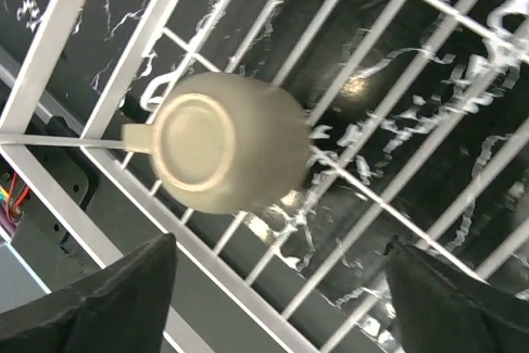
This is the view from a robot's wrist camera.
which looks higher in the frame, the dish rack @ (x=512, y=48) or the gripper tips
the dish rack @ (x=512, y=48)
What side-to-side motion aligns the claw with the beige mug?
left 2.0cm
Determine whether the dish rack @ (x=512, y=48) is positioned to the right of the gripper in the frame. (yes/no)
yes
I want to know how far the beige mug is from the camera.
16.6cm
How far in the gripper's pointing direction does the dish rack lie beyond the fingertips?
11.0cm
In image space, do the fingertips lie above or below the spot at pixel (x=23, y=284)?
above
